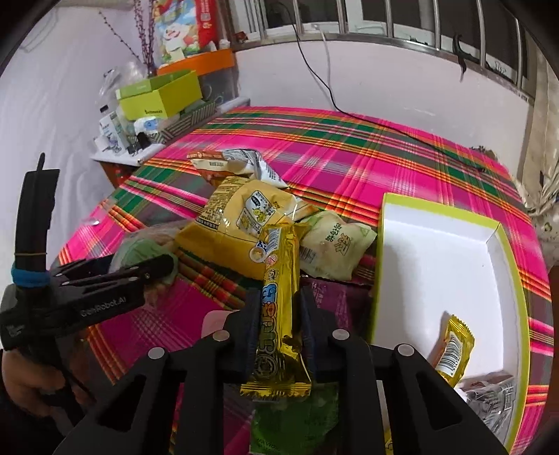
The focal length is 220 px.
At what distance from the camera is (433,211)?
16.9cm

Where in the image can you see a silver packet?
(493, 403)

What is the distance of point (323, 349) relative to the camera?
0.234ft

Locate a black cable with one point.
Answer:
[397, 130]

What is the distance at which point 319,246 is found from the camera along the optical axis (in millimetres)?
171

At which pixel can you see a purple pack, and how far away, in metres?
(335, 305), 0.129 metres

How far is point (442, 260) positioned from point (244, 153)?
0.716 feet

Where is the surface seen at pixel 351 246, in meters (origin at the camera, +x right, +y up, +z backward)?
(0.060, -0.007, -0.169)

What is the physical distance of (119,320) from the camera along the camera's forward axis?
0.163 m

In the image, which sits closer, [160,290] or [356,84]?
[160,290]

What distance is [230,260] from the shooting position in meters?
0.168

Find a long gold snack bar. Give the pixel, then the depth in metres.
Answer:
(280, 301), 0.109 metres

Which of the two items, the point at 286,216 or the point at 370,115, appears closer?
the point at 286,216

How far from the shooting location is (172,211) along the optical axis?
259 millimetres

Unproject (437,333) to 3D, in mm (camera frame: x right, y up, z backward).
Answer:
(123, -73, -120)

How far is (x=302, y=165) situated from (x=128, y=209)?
0.280 m

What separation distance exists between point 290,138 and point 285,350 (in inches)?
13.84

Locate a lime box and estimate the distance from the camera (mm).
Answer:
(161, 98), 401 mm

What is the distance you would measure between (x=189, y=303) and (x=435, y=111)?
2.329ft

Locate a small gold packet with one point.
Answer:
[452, 347]

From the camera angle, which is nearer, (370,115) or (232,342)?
(232,342)

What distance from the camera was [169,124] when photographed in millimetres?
462

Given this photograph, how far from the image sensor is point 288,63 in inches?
21.10
